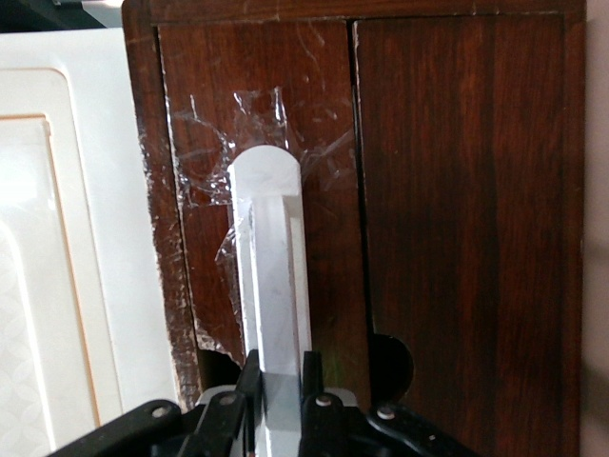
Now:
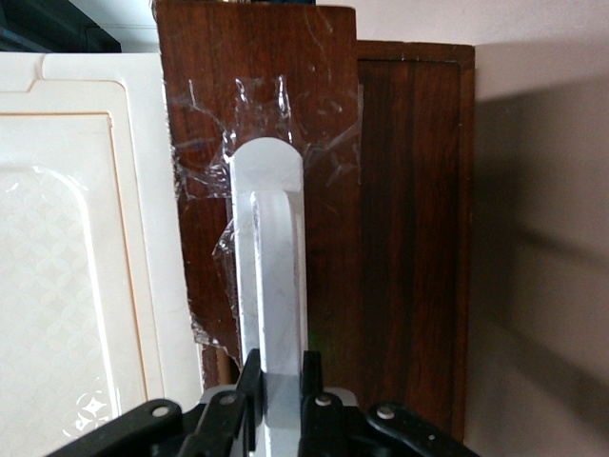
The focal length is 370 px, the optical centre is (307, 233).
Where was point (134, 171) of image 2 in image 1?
[85, 197]
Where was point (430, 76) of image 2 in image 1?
[517, 37]
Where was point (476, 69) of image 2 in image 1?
[588, 21]
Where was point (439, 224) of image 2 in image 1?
[534, 258]
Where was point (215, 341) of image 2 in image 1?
moved
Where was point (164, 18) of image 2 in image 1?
moved
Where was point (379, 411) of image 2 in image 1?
on the gripper
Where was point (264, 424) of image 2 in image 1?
moved
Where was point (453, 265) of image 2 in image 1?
[557, 318]
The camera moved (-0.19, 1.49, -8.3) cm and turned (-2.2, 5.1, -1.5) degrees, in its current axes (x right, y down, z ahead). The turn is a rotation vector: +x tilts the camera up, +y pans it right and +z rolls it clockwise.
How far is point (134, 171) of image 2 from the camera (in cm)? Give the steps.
Same point in image 1: (85, 197)
Lens distortion: small
Corrected for the turn = (85, 197) rotated by (2.2, -5.1, 1.5) degrees = (38, 173)
Parallax in x = 38 - 134 = -96 px
Pixels from centre = 38 - 307 = -269 px
Depth = (focal length * move right - pixels from centre * move ahead) / parallax = (370 * (-0.19) - (-269) * (-8.3)) / (-96) = (-70.3 - 2232.7) / (-96) = -2303 / (-96) = 24.0 cm
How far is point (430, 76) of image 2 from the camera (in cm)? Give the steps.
Same point in image 1: (517, 37)
Lens distortion: small
Corrected for the turn = (517, 37) rotated by (2.2, -5.1, 1.5) degrees = (484, 33)
Parallax in x = 484 - 430 = 54 px
Pixels from centre = 484 - 307 = 177 px
Depth = (focal length * move right - pixels from centre * move ahead) / parallax = (370 * (-0.19) - 177 * (-8.3)) / 54 = (-70.3 - (-1469.1)) / 54 = 1398.8 / 54 = 25.9 cm
